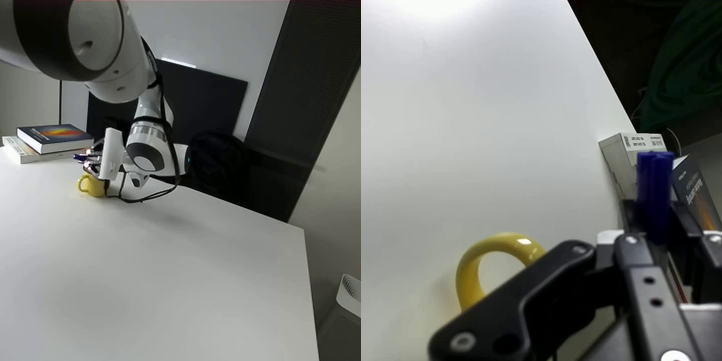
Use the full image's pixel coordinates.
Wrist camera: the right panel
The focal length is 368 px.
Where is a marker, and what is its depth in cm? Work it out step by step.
Location: (654, 185)
Opposite edges: (637, 196), (670, 197)
Apparent span = √((670 - 637)² + (197 - 196)²) = 33 px
Physical span ≈ 1.3 cm
Depth = focal length × physical span / apparent span = 368 × 1.3 / 33 = 14.5 cm
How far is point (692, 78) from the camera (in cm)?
212.3
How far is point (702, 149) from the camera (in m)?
2.919
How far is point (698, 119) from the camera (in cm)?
293.6
